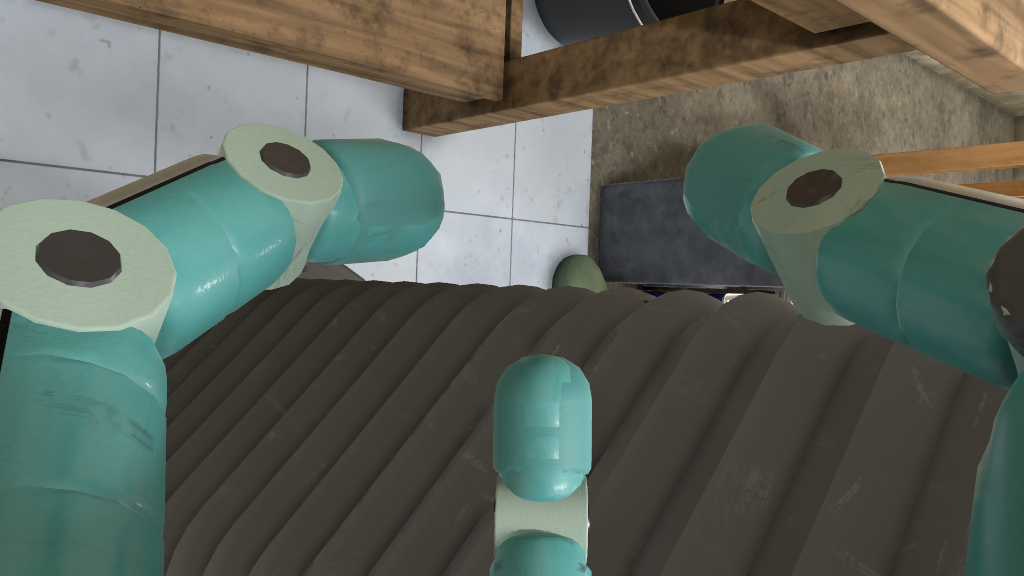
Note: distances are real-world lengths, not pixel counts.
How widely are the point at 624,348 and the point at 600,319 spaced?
0.042 meters

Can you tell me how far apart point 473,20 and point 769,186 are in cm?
104.8

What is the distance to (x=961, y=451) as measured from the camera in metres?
0.250

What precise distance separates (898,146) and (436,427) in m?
2.684

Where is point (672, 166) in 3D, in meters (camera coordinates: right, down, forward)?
(0.363, -0.275, 1.816)

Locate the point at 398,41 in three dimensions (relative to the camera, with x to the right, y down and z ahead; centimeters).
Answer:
(-14.2, -30.9, 100.6)

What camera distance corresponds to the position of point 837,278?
0.091m

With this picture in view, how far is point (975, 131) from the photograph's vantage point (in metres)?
3.179

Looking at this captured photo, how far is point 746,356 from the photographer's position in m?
0.338

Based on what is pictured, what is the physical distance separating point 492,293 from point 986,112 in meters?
3.464

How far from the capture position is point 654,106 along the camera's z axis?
1.765 metres

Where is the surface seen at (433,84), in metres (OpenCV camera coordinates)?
(-0.103, -0.268, 1.057)

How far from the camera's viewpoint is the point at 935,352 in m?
0.083

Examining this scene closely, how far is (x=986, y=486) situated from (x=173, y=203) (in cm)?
8.2

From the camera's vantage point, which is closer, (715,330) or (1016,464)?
(1016,464)

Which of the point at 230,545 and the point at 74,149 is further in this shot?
the point at 74,149

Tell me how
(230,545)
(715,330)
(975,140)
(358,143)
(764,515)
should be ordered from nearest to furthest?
1. (358,143)
2. (764,515)
3. (715,330)
4. (230,545)
5. (975,140)

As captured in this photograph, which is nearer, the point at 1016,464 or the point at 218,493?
the point at 1016,464

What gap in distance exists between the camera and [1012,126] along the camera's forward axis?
3.500m

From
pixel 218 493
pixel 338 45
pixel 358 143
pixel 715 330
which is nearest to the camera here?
pixel 358 143

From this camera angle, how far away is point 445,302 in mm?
503

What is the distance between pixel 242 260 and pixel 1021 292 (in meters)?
0.079

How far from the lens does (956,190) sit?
0.087m
